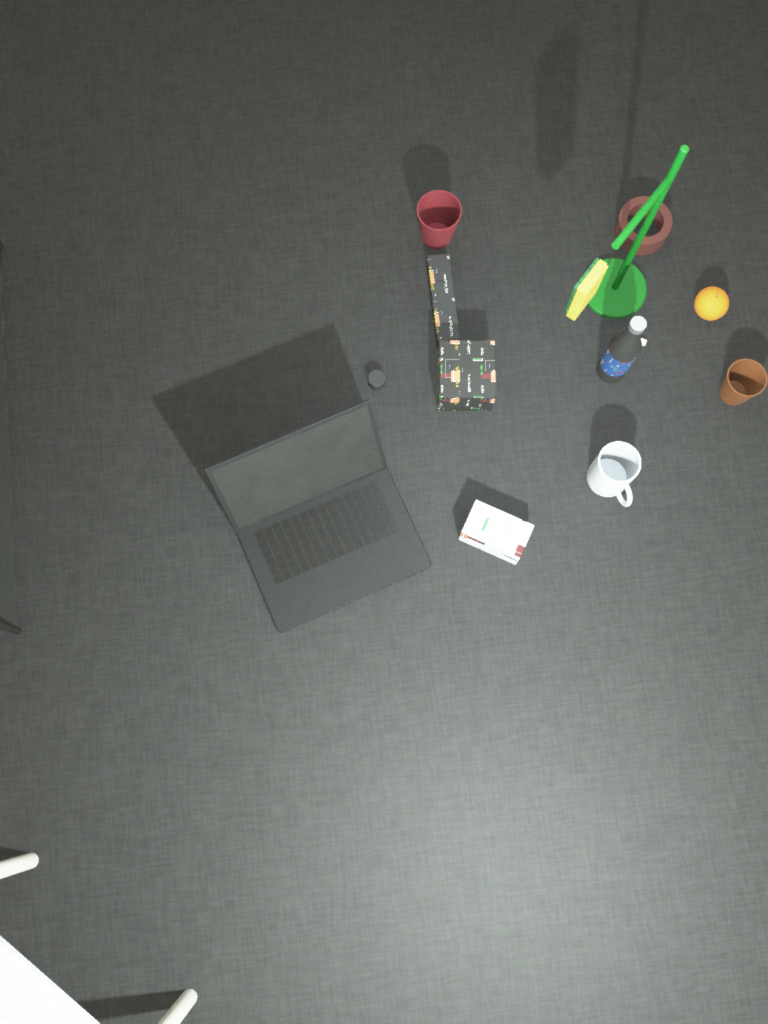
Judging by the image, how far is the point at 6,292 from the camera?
83.36 inches

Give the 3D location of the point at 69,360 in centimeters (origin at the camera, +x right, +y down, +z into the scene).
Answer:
(-64.9, -31.3, 208.3)

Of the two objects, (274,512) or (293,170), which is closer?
(274,512)

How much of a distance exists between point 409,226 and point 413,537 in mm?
682

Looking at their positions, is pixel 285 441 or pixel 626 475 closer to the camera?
pixel 285 441

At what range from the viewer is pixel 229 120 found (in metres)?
2.215

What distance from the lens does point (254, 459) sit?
185.7 centimetres

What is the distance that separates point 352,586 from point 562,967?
78.9 cm

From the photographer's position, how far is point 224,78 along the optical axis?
7.348 ft

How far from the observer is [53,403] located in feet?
6.761

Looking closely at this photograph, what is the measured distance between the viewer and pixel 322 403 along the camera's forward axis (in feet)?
6.770

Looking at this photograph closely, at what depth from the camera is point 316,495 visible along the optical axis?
1.996 metres

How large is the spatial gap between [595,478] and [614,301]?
403mm

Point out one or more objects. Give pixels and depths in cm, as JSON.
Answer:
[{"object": "mug", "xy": [617, 468], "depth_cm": 203.0}]

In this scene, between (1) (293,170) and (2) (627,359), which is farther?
(1) (293,170)

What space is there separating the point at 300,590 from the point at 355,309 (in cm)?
60.4

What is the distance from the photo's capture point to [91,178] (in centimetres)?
218.0

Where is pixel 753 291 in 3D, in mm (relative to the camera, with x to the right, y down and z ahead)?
(778, -464, 2126)
